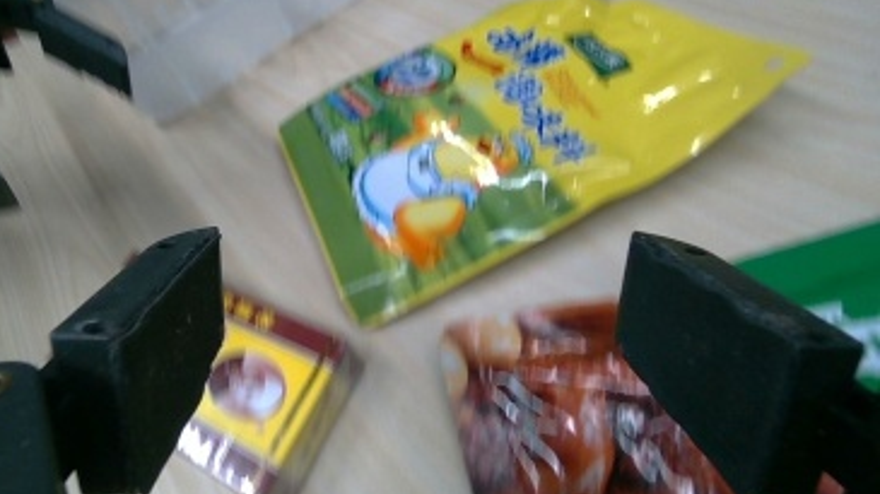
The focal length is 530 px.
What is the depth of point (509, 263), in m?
0.213
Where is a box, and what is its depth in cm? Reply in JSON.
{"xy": [285, 372], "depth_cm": 18.5}
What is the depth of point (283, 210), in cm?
26.6
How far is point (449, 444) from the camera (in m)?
0.179
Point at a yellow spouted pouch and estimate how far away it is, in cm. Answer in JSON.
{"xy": [459, 150], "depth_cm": 22.9}
